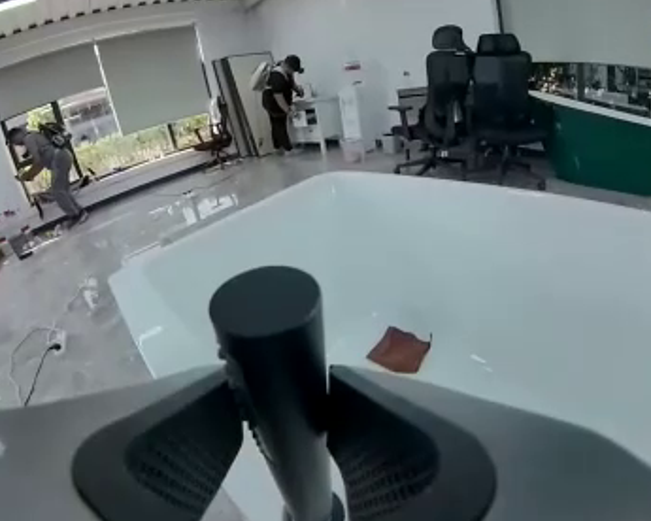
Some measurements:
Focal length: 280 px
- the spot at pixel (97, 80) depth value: 289 centimetres.
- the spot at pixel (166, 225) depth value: 238 centimetres.
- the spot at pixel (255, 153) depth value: 447 centimetres.
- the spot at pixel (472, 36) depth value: 227 centimetres.
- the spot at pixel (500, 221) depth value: 62 centimetres.
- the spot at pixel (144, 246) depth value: 206 centimetres.
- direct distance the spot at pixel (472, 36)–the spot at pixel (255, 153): 355 centimetres.
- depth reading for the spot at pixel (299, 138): 406 centimetres.
